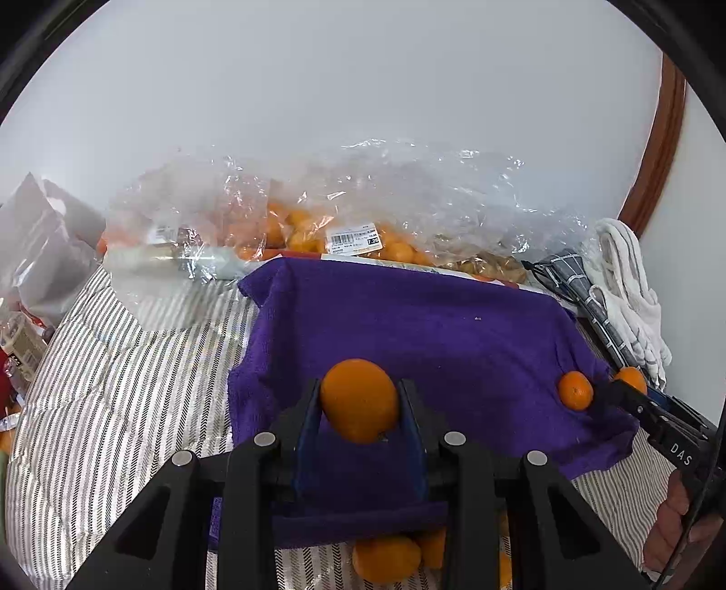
Compute the depth of the orange @ column 575, row 390 in camera coordinates. Answer in m.
Roughly 0.195 metres.

Say which is more distant from the camera: the spot at pixel column 517, row 207 or the purple towel @ column 409, row 317.
the spot at pixel column 517, row 207

distance from camera to the spot at pixel column 428, row 337 in m?
Close to 0.243 metres.

how far between the orange @ column 575, row 390 and the spot at pixel column 515, row 127
Answer in m.
Roughly 0.359 metres in a straight line.

